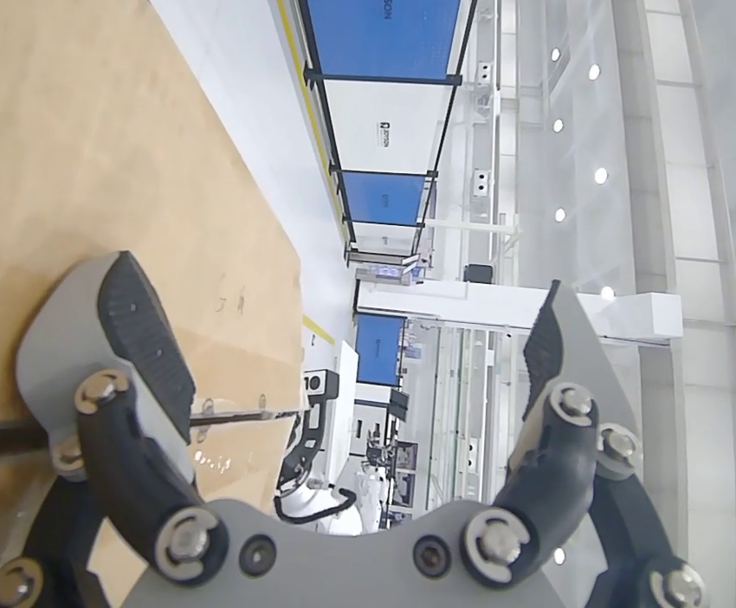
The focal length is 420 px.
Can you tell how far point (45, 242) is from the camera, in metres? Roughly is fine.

0.08 m.

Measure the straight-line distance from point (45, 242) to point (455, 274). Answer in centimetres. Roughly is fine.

728 cm.

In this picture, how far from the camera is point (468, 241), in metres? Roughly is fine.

7.03 m.

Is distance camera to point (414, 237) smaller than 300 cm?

No.

